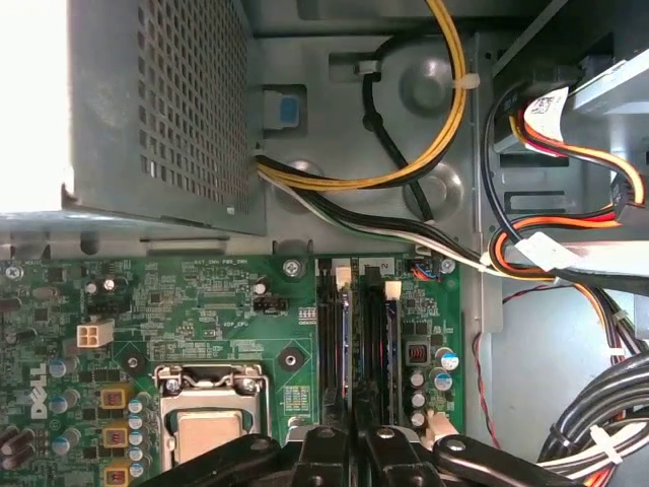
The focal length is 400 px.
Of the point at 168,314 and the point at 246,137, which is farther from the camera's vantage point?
the point at 168,314

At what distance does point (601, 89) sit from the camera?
0.116 meters

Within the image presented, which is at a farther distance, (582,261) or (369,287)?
(369,287)

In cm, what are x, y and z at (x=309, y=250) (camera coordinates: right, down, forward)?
(-0.6, 0.1, 19.6)

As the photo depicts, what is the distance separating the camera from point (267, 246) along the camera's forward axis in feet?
0.647

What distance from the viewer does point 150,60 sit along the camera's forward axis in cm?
7.1

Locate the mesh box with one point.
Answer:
[153,101]

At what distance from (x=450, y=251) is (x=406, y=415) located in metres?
0.076

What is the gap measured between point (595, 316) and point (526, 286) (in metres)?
0.040

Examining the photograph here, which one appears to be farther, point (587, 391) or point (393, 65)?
point (393, 65)

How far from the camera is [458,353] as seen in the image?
186mm

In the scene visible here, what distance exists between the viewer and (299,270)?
18.8 cm

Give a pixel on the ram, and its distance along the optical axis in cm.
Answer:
(350, 346), 16.1 cm

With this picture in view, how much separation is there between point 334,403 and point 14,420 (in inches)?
6.41

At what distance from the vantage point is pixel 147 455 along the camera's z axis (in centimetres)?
18.5

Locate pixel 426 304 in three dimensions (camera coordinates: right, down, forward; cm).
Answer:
(4.8, 2.6, 18.8)

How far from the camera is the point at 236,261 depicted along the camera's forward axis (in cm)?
19.0

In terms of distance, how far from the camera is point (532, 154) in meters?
0.191

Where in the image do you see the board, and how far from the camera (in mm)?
[204,294], 189 mm

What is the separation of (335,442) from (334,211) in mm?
105
